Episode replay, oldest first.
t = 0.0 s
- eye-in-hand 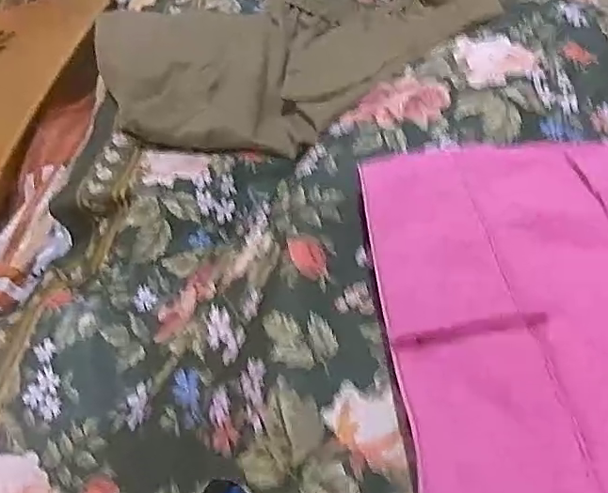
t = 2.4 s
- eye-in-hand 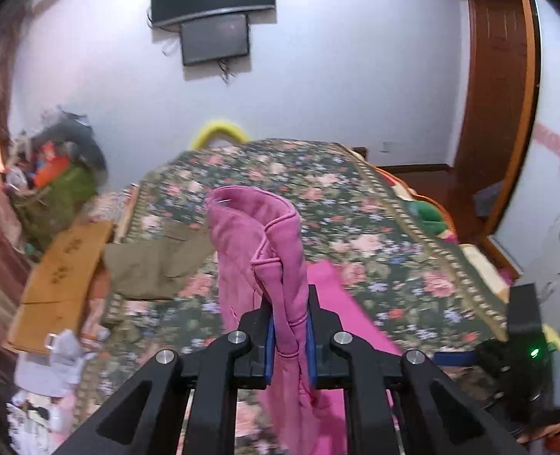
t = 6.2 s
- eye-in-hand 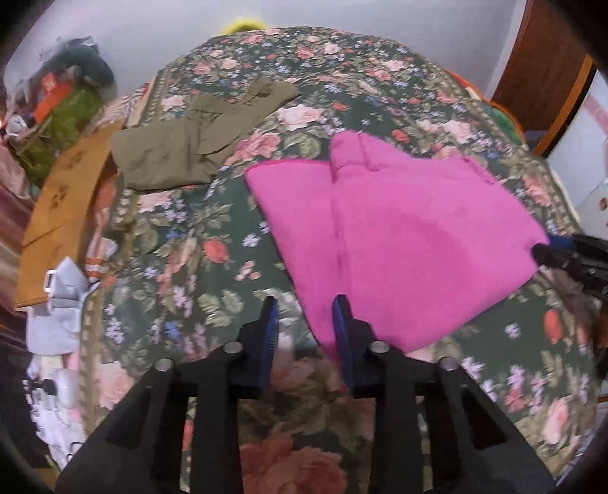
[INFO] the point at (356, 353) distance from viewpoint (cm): 8
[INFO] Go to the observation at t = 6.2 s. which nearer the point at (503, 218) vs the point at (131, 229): point at (503, 218)
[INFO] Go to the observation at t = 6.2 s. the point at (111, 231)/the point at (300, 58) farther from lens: point at (300, 58)
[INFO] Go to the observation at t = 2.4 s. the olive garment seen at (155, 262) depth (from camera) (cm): 47
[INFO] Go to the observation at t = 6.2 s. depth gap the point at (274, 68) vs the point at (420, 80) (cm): 7
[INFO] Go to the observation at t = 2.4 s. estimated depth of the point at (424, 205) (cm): 48
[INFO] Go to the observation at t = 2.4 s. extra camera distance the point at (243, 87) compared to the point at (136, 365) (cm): 98
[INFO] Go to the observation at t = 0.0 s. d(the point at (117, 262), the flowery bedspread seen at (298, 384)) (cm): 22
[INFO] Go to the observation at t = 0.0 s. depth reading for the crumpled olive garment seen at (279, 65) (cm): 46
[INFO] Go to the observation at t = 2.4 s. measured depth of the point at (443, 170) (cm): 196
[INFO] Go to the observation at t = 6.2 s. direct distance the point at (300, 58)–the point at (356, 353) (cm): 63
